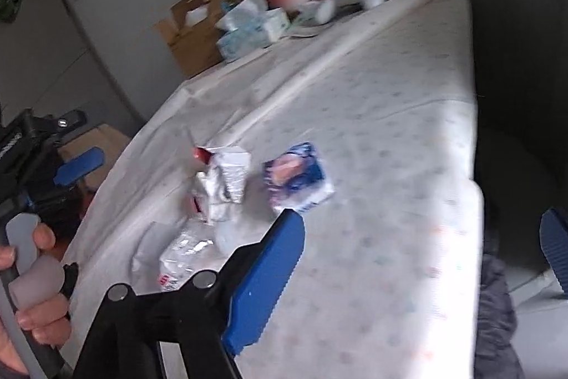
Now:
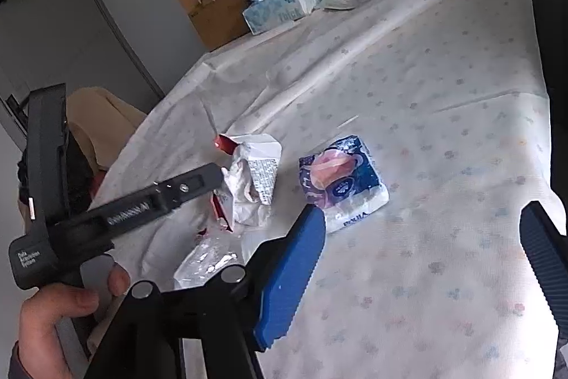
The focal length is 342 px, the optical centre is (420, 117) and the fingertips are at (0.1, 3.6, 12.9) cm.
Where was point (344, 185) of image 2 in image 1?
[298, 180]
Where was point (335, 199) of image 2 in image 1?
[290, 192]
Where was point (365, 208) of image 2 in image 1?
[314, 199]
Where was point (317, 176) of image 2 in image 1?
[277, 175]
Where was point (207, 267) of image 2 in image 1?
[187, 249]
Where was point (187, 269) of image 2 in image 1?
[172, 252]
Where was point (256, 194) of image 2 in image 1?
[229, 194]
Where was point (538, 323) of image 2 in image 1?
[452, 286]
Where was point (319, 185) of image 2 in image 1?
[279, 182]
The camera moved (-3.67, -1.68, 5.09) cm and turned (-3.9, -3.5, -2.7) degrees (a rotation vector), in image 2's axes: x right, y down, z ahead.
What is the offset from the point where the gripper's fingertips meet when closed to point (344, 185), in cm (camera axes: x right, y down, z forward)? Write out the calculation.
In image 1: (298, 180)
Lens distortion: too large to triangulate
Depth by eye ≈ 23.3 cm
Right of the camera ≈ -5.3 cm
Down from the camera ≈ 4.8 cm
Offset = (right, down, depth) - fingertips = (-5.3, 4.8, 23.3) - (0.1, 3.6, 12.9) = (-5.4, 1.2, 10.4) cm
Between the fingers? no
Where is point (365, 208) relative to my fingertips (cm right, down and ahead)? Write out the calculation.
In image 1: (314, 199)
Lens distortion: small
With the camera's turn undone = (314, 199) rotated by (3.9, 3.5, 2.7) degrees = (335, 169)
Parallax in y = 169 - 208 = -39 px
Pixels from centre = 169 - 117 = 52 px
Depth = (focal length · move down - pixels from centre · move ahead) / parallax = (342 · (-1.68) - 52 · 5.09) / (-39) = (-574.56 - 264.68) / (-39) = -839.24 / (-39) = 21.5 cm
Right of the camera ≈ -3.5 cm
Down from the camera ≈ 6.0 cm
Offset = (right, down, depth) - fingertips = (-3.5, 6.0, 21.5) - (0.1, 3.6, 12.9) = (-3.6, 2.4, 8.6) cm
Between the fingers? no
